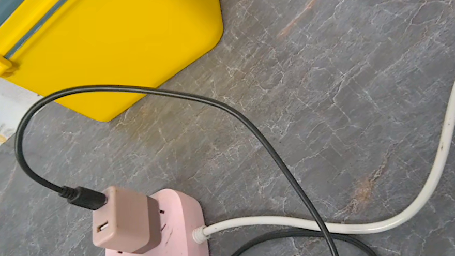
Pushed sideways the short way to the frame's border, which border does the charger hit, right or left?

left

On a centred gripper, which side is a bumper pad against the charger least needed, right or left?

right

